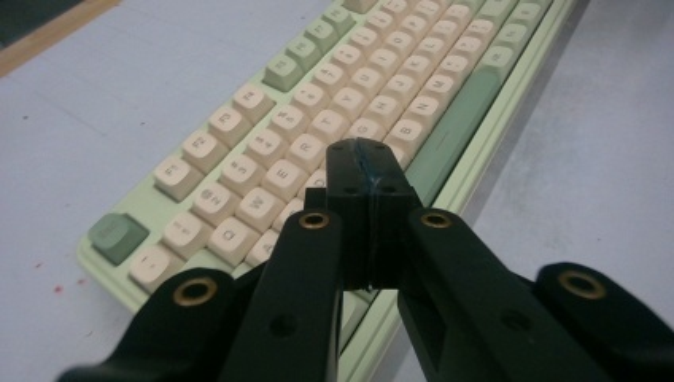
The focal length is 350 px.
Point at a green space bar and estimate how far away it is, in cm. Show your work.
Location: (439, 155)
Endpoints: (438, 124), (467, 143)
Size in pixels = √((467 - 438)² + (143 - 124)²) = 35 px
Real size ≈ 1.7 cm
Distance = focal length × real size / size in pixels = 350 × 1.7 / 35 = 17.0 cm
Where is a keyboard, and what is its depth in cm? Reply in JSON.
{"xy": [402, 74], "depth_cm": 19.7}
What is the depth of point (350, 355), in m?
0.127
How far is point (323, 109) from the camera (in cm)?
18.8
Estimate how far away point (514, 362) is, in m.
0.046
